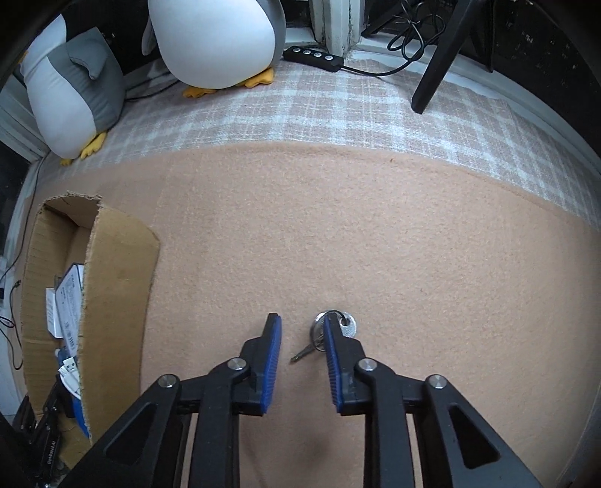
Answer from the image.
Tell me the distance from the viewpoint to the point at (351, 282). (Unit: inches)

5.3 in.

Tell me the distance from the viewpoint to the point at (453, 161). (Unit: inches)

5.8 in.

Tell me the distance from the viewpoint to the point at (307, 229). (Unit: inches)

5.6 in.

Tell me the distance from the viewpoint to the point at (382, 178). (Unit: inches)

5.7 in.

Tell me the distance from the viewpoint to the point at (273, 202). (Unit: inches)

5.9 in.

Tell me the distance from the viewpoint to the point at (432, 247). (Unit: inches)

5.2 in.

